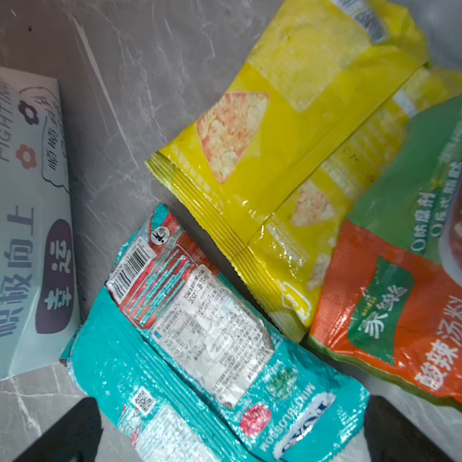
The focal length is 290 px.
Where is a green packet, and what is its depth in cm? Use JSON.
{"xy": [233, 412], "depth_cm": 14.8}
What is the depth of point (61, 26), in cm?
23.4
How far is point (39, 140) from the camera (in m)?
0.171
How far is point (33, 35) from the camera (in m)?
0.245
